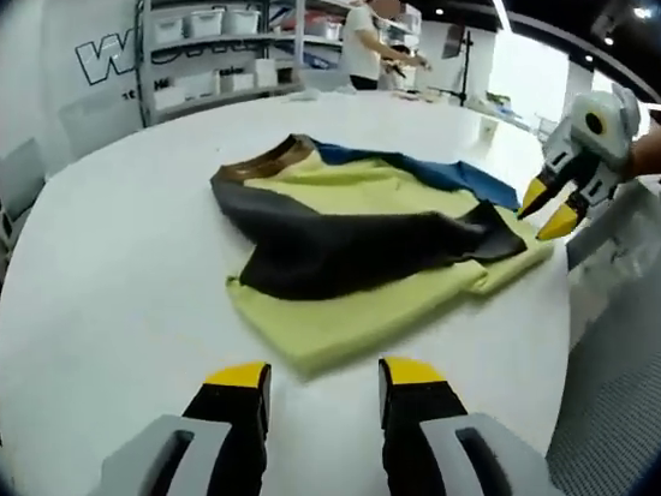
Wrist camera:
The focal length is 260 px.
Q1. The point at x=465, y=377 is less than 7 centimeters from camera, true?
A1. No.

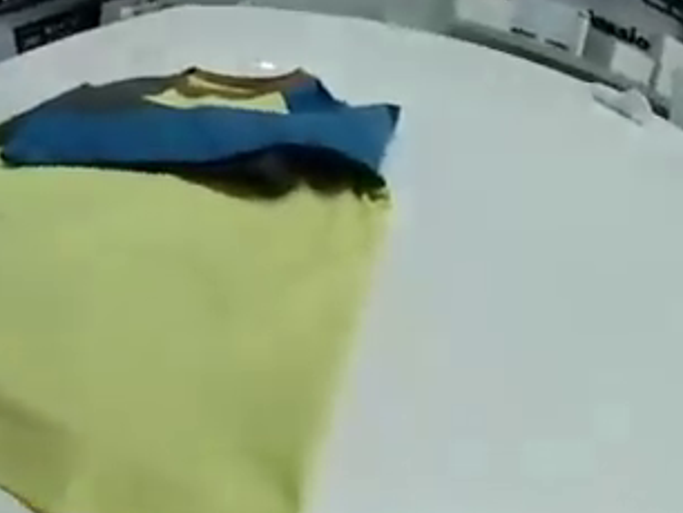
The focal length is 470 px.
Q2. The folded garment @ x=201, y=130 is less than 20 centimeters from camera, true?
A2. No.

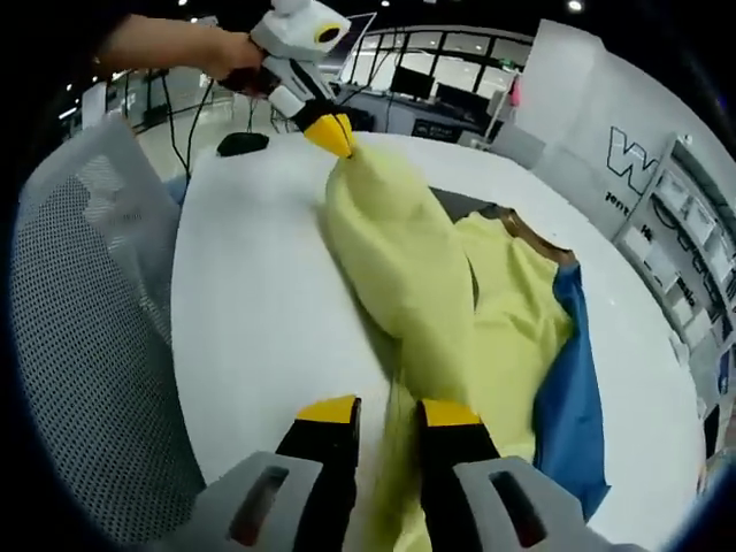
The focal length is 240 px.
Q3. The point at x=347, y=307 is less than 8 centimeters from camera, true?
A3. No.

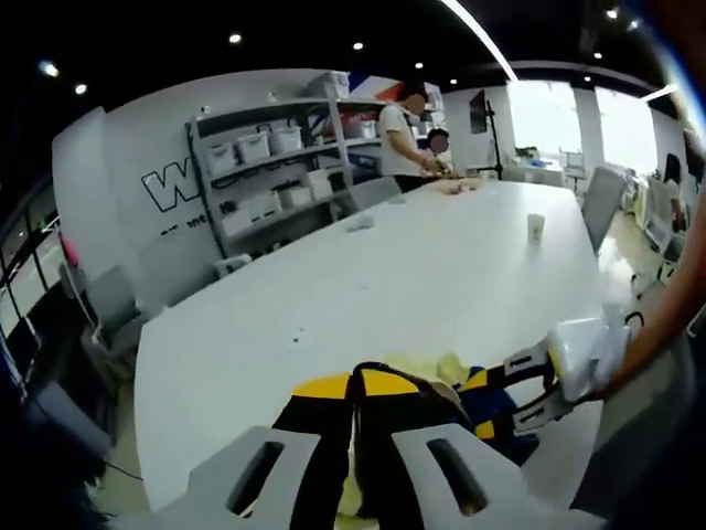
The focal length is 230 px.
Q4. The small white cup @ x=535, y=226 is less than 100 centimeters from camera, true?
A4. Yes.

